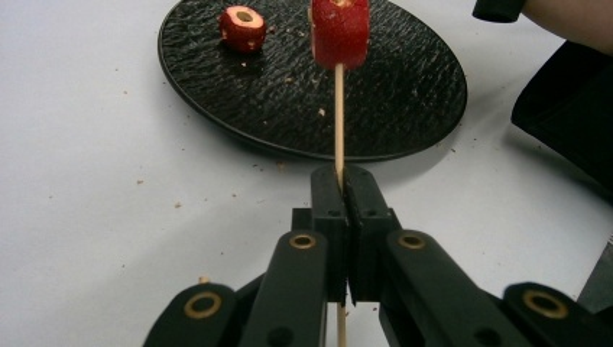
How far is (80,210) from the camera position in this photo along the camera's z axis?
0.142 meters

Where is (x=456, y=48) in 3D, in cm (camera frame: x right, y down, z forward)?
(14.0, -11.7, 29.2)

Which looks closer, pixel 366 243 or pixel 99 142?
pixel 366 243

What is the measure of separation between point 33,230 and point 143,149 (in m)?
0.059

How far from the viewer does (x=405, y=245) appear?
2.74 inches

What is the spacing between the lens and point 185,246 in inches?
5.52

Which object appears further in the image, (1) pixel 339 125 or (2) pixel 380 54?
(2) pixel 380 54

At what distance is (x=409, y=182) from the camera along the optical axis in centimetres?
18.4

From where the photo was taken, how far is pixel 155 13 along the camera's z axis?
0.806ft

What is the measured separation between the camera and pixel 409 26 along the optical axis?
259 mm

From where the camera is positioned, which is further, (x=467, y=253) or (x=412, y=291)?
(x=467, y=253)

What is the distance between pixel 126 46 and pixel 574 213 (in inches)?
12.23

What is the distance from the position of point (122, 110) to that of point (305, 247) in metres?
0.164

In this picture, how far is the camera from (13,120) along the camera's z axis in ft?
0.543

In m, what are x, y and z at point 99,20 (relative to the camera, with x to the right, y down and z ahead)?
(-0.153, -0.113, 0.229)

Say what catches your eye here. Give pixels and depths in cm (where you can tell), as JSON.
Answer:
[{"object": "thin wooden skewer", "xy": [337, 114]}, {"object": "black plate", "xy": [404, 93], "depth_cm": 21.6}]

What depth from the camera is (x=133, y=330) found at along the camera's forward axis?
0.118 m

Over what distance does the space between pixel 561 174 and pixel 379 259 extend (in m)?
0.205
